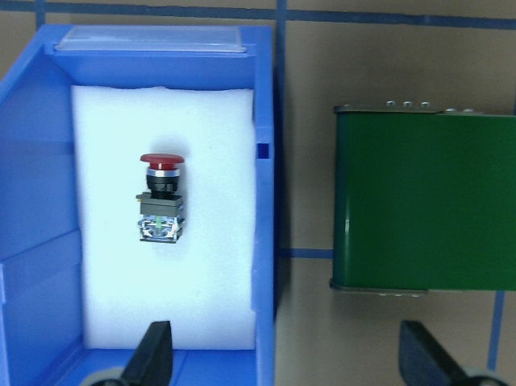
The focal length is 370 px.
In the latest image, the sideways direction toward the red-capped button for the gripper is left.
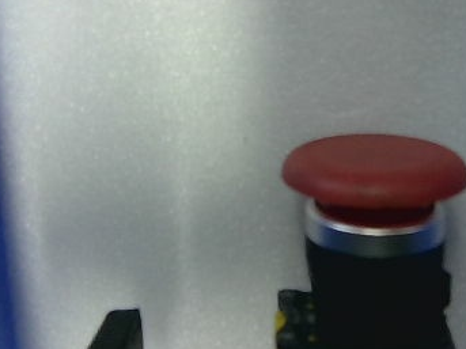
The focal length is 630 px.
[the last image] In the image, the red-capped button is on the right.
